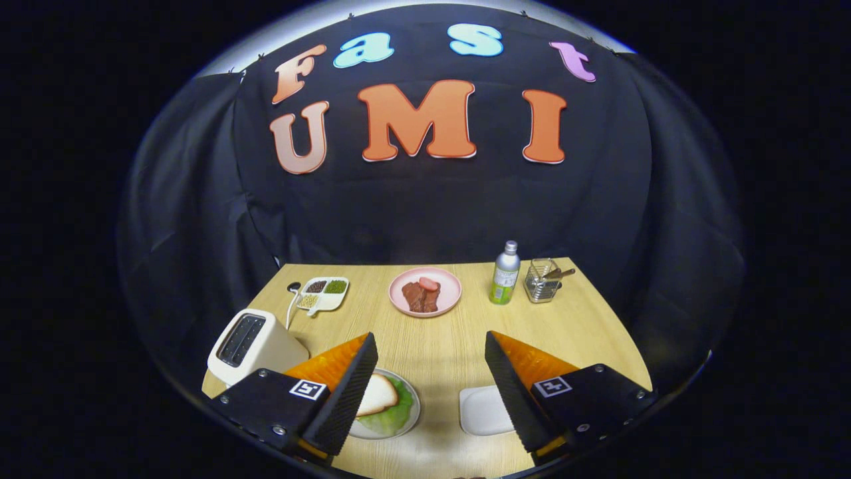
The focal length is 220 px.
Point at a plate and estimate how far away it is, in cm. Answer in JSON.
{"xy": [450, 285], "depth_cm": 63.5}
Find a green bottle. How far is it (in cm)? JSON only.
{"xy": [506, 270], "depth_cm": 48.8}
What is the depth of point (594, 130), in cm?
48.4
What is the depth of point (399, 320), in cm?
52.5
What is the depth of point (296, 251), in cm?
98.6
